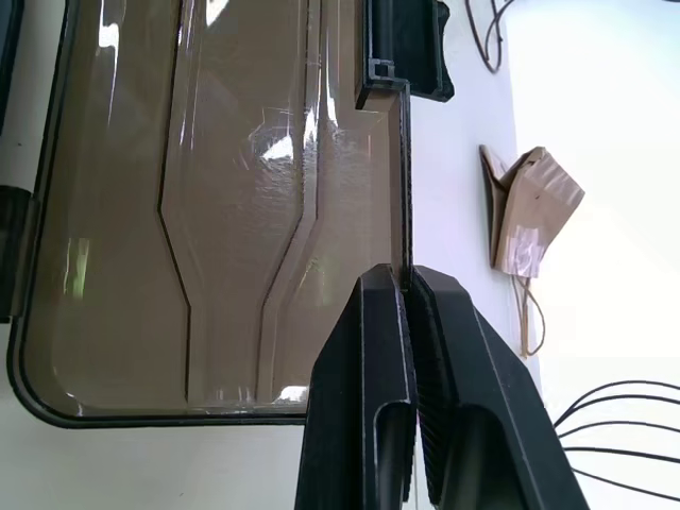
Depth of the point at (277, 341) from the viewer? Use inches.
approximately 5.3 inches

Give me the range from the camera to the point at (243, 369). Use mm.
approximately 130 millimetres

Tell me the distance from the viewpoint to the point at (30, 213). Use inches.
approximately 4.2 inches

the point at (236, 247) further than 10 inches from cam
no

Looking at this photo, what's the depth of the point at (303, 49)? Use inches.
approximately 6.0 inches

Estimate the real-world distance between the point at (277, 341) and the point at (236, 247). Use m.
approximately 0.033 metres

